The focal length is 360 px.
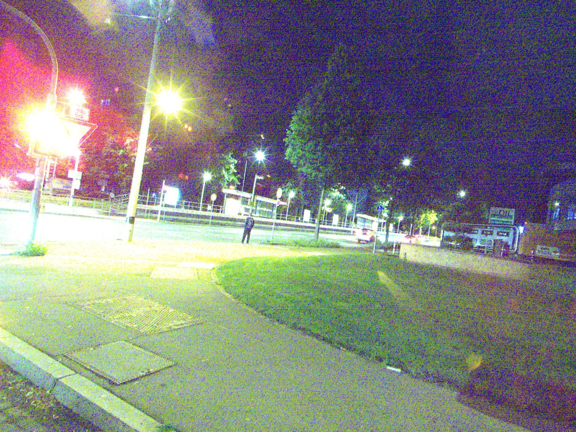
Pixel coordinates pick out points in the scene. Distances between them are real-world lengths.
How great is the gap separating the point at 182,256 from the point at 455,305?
26.2 feet

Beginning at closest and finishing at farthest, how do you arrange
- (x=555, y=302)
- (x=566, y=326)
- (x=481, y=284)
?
(x=566, y=326) → (x=555, y=302) → (x=481, y=284)

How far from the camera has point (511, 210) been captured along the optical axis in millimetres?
56082

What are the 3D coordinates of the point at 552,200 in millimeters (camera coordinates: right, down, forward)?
(40358, -2321, 51939)

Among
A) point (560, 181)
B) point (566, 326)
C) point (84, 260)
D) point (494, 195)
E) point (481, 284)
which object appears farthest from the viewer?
point (494, 195)

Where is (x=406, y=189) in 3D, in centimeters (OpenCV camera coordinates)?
(1207, -256, 3552)

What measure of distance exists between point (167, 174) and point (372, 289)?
71.0 m

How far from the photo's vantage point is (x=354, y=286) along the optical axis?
20.7 ft

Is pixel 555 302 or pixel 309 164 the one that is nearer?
pixel 555 302

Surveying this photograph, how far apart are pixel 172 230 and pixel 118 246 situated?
37.1ft

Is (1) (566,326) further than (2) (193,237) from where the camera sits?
No

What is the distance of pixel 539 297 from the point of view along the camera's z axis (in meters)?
5.73

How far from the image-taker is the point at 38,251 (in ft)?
28.8

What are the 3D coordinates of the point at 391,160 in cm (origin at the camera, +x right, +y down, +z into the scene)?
(1045, -535, 3527)

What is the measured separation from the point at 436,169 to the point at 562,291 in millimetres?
38823

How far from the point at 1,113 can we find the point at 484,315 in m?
55.3

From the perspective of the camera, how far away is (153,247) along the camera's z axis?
12737 mm

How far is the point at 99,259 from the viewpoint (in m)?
9.18

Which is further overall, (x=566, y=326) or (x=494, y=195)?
(x=494, y=195)

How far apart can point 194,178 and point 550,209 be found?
55.9m

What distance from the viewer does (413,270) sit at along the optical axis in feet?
22.8

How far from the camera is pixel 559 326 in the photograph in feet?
15.5

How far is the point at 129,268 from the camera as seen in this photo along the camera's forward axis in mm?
8117
